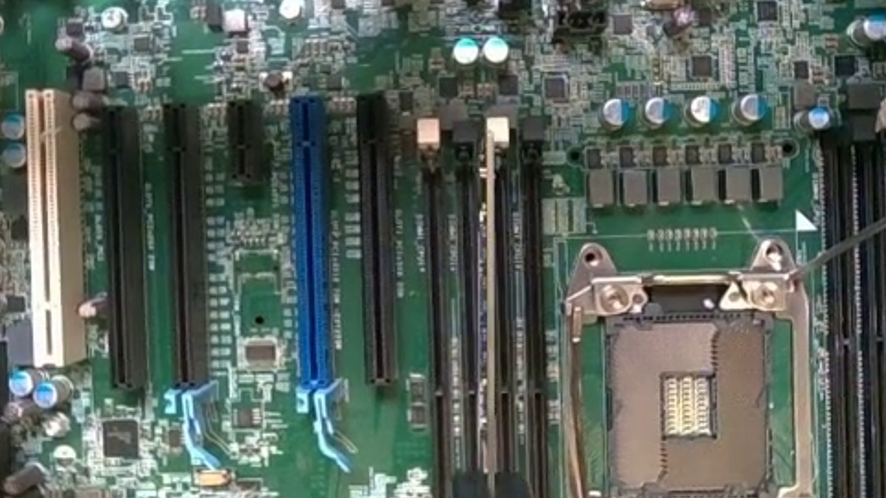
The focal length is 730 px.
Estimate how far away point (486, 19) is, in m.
0.231
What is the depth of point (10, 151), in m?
0.230
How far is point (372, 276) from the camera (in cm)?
22.4
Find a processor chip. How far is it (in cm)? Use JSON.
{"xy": [686, 373], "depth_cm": 22.6}
